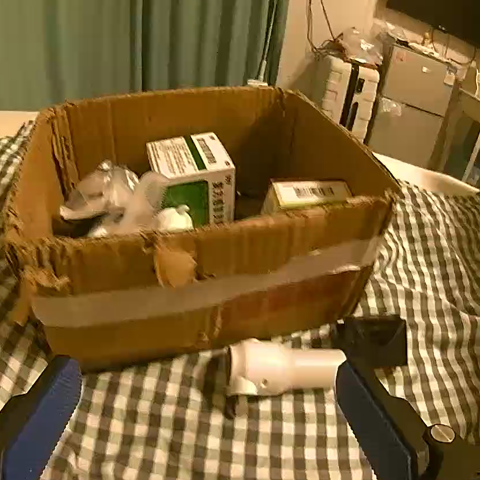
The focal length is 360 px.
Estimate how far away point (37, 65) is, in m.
1.094
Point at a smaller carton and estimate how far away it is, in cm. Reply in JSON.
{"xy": [309, 193], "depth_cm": 28.7}
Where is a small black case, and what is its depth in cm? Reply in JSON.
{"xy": [371, 339], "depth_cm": 27.9}
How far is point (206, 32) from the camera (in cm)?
181.8
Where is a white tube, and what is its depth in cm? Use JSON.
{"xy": [279, 373], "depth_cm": 25.8}
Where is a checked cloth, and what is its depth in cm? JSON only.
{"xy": [221, 473], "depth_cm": 22.3}
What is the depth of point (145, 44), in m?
1.886
